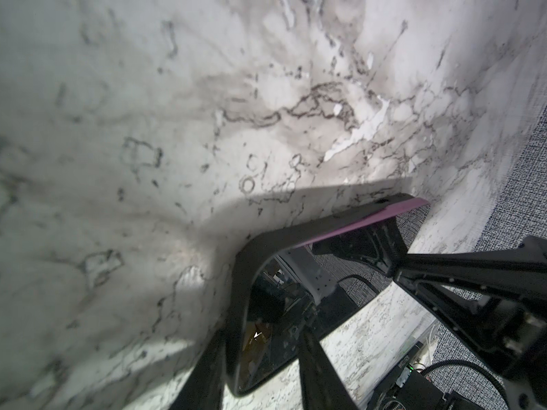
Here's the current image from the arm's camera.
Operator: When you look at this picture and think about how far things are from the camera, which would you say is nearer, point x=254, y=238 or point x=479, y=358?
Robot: Point x=254, y=238.
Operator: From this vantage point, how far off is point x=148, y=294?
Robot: 6.6cm.
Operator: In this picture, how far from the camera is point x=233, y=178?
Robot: 7.3cm.
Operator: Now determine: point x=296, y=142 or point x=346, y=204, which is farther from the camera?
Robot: Point x=346, y=204.
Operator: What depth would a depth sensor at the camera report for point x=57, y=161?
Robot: 4.4cm.
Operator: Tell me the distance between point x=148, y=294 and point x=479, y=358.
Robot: 20.2cm.
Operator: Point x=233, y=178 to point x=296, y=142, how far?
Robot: 2.8cm.
